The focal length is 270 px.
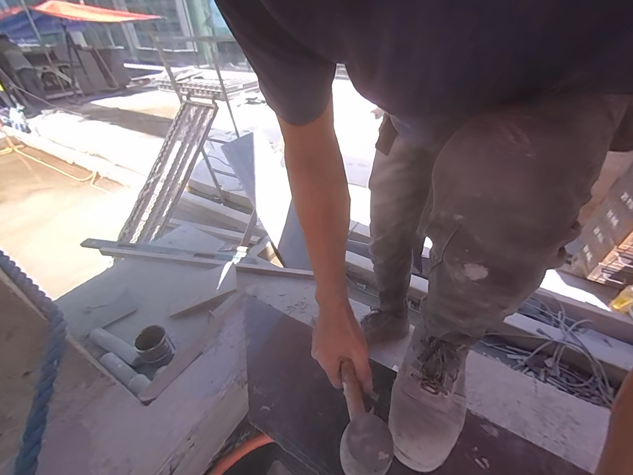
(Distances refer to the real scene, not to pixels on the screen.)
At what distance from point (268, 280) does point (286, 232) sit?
0.935m

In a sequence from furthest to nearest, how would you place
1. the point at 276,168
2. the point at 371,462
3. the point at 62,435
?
the point at 276,168, the point at 62,435, the point at 371,462

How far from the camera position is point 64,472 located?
447 mm

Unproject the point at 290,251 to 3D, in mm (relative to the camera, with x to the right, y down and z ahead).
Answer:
(-215, 118, 2231)

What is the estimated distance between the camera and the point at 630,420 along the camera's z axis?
25.2cm

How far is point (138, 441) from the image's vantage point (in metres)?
0.488

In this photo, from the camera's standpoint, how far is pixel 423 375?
462mm

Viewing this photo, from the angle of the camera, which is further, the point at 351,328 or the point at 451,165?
the point at 351,328

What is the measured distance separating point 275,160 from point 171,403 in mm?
1928

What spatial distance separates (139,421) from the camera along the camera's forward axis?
515 mm

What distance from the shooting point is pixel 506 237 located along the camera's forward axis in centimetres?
19.2

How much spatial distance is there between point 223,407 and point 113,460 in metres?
0.186

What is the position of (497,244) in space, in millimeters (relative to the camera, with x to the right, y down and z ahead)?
(132, 5, 198)

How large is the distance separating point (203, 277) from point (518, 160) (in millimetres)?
1389

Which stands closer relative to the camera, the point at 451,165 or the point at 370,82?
the point at 451,165

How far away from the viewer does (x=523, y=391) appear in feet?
3.051

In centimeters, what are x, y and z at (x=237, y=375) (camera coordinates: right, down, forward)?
(-16.5, 28.9, 57.1)

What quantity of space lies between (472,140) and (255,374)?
1.770 ft

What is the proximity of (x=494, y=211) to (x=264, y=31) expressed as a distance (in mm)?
215

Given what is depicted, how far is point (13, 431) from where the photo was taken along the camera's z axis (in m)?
0.441

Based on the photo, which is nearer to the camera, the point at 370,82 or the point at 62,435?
the point at 370,82

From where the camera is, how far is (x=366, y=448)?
31.4 cm

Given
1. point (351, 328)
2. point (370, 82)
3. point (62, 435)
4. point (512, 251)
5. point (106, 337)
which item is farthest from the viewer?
point (106, 337)
